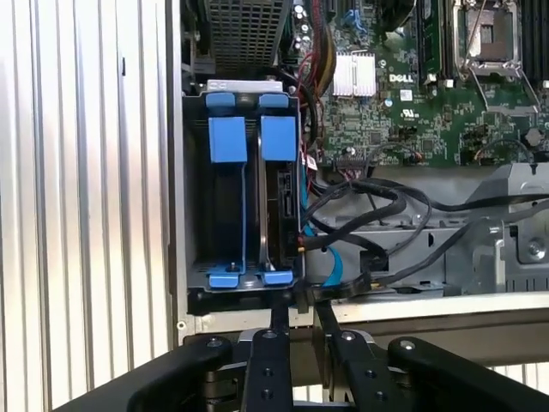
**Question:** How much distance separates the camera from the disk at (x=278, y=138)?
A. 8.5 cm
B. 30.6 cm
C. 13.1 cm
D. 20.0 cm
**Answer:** D. 20.0 cm

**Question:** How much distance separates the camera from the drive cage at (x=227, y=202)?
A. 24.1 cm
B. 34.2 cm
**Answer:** B. 34.2 cm

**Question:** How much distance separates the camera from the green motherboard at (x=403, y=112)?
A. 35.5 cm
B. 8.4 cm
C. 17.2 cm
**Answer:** A. 35.5 cm

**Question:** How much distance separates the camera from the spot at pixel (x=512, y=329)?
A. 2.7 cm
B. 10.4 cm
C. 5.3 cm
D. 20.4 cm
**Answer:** D. 20.4 cm

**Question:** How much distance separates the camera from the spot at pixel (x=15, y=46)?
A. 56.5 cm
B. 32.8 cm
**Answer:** B. 32.8 cm

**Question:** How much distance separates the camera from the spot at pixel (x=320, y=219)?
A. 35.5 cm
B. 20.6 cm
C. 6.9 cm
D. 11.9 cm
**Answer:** A. 35.5 cm

